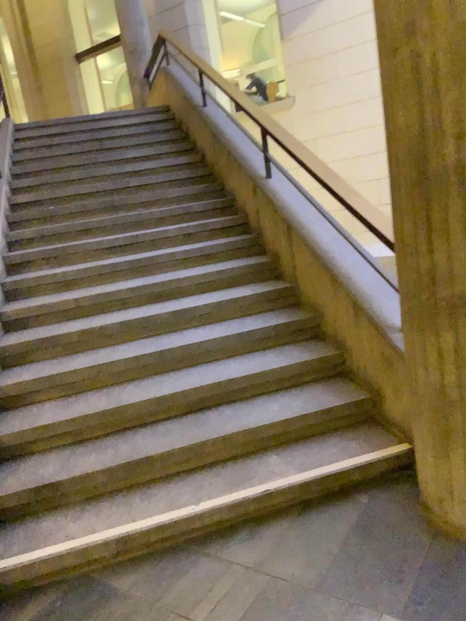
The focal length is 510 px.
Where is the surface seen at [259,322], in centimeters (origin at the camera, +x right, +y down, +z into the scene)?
(18, 12, 335)

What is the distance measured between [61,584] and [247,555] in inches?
30.6

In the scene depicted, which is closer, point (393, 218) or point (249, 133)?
point (393, 218)

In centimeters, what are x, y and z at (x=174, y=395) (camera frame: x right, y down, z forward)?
(-31, 50, 279)

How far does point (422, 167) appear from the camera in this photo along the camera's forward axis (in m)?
1.75

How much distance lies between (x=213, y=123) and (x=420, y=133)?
3.36m

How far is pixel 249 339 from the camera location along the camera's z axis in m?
3.24

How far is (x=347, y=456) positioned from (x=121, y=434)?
117 centimetres

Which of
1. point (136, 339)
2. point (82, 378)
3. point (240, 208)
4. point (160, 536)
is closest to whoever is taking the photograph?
point (160, 536)

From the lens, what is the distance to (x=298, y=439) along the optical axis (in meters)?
2.66

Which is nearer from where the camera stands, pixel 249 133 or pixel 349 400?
pixel 349 400

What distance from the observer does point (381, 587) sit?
1.83 m

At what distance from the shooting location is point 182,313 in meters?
3.47

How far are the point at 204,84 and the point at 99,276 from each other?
2.22 meters

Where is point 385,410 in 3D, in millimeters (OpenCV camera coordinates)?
(777, 536, 2596)

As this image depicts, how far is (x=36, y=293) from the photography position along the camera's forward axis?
11.9 ft

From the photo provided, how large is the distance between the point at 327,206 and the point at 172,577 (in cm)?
206

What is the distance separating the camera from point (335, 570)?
1.94 metres

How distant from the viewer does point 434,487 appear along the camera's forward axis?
80.6 inches

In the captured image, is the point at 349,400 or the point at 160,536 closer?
the point at 160,536

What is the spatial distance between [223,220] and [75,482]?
2.65 meters

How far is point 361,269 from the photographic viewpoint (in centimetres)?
295

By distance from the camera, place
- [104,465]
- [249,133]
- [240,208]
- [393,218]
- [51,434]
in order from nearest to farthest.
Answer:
[393,218] → [104,465] → [51,434] → [249,133] → [240,208]
